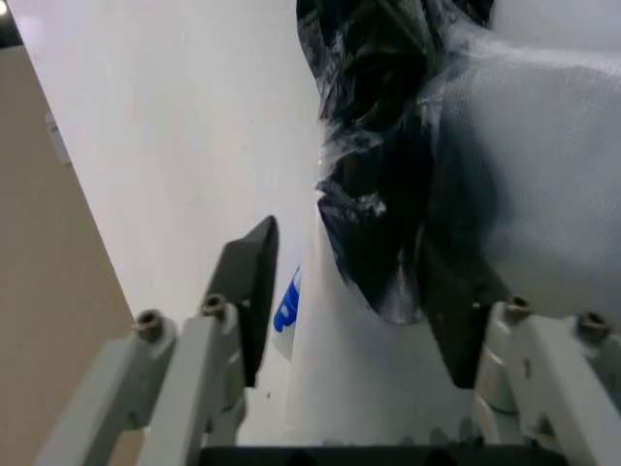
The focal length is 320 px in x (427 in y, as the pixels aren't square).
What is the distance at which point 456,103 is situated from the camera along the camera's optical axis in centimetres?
9.6

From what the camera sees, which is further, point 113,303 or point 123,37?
point 113,303

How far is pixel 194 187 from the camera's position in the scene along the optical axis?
30.0cm

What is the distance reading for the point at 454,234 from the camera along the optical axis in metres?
0.106

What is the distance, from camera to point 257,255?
107 millimetres

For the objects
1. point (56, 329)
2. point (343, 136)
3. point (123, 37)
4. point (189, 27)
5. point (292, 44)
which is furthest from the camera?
point (56, 329)

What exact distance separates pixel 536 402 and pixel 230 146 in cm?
21.3

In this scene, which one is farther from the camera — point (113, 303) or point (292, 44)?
point (113, 303)

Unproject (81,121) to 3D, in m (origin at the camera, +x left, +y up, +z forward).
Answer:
(0.403, 0.151, 0.554)

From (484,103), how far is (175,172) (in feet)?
0.978

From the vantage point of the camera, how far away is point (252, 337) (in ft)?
0.304

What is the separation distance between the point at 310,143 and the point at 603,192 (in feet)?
0.407

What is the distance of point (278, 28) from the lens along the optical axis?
0.559 feet

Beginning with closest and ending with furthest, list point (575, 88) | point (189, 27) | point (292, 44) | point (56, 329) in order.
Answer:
point (575, 88), point (292, 44), point (189, 27), point (56, 329)

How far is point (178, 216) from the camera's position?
0.350 meters

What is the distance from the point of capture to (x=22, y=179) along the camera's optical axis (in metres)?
1.550

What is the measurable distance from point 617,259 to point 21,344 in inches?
85.89

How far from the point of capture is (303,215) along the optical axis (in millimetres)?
196

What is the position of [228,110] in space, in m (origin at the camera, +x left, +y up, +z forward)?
(0.057, 0.067, 0.225)

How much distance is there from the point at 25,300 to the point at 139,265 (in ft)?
5.128

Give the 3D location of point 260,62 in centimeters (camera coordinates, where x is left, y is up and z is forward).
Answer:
(2.8, 7.7, 18.8)

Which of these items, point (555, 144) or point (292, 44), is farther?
point (292, 44)

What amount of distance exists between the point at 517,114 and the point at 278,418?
27.7cm
